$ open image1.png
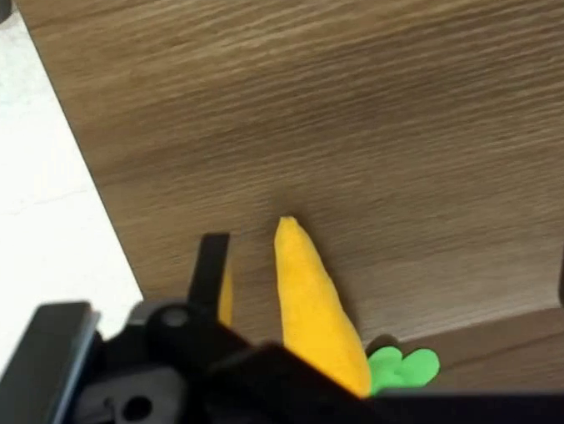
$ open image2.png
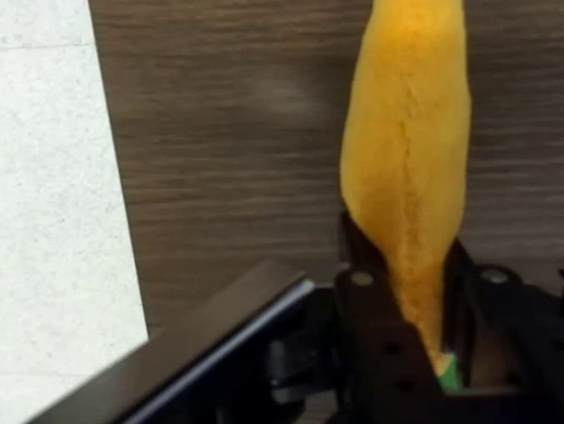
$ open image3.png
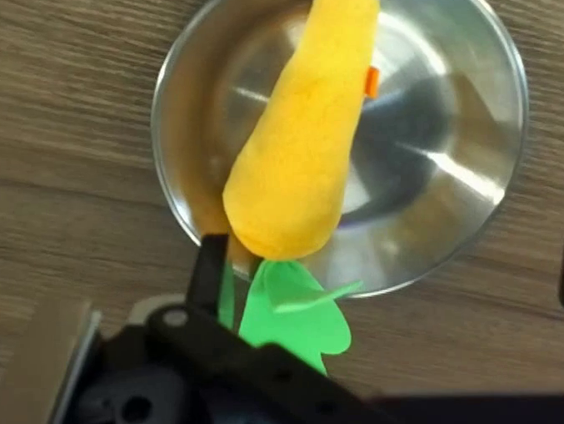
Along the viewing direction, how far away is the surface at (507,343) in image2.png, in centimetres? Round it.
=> Looks like 10 cm.
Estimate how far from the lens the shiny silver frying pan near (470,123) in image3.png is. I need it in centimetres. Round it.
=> Around 24 cm.
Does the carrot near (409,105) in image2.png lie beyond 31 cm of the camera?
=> no
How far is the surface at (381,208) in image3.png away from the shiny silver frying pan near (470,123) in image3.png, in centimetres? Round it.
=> Best guess: 5 cm.
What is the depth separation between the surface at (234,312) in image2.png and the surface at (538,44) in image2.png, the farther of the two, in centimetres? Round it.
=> The surface at (538,44) in image2.png is 4 cm farther back.
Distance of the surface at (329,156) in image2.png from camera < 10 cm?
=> no
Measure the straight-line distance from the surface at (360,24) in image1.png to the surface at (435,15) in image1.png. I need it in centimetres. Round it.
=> 4 cm or so.
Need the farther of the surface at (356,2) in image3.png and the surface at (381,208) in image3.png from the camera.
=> The surface at (381,208) in image3.png, by depth.
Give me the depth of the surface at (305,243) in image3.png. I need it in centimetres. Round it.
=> The depth is 19 cm.
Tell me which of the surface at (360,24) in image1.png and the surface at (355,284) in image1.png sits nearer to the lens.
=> Pretty sure it's the surface at (360,24) in image1.png.
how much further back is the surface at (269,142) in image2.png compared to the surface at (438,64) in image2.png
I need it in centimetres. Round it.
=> Around 4 cm, I think.
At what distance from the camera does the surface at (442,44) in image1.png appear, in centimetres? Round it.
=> Maybe 29 cm.
